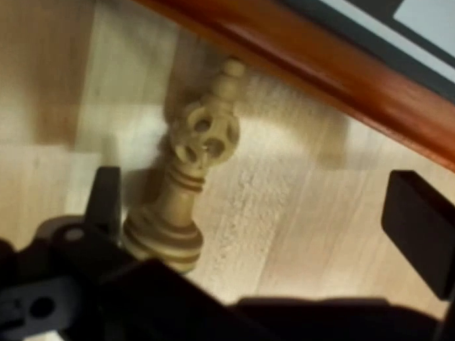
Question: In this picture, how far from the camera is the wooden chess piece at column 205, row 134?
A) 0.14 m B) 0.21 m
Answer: A)

